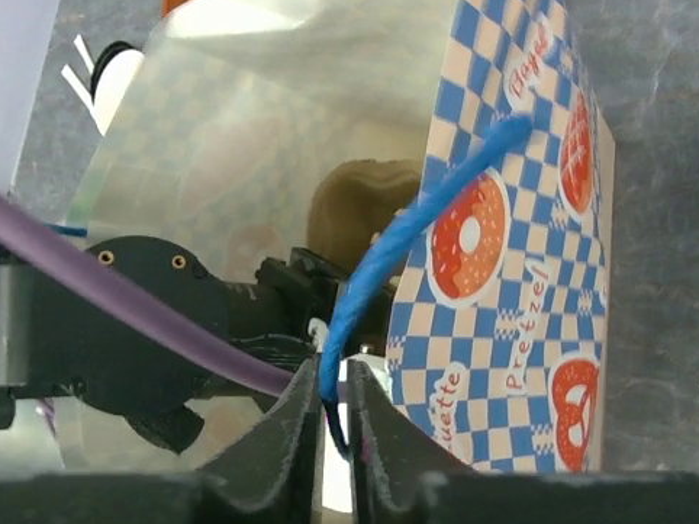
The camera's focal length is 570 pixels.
more distant of the surface at [31, 463] / the surface at [244, 318]: The surface at [31, 463].
more distant of the surface at [689, 26] / the surface at [23, 169]: The surface at [23, 169].
the surface at [644, 96] depth estimate: 39.5 cm.
proximity winner the surface at [109, 222] vs the surface at [19, 87]: The surface at [109, 222].
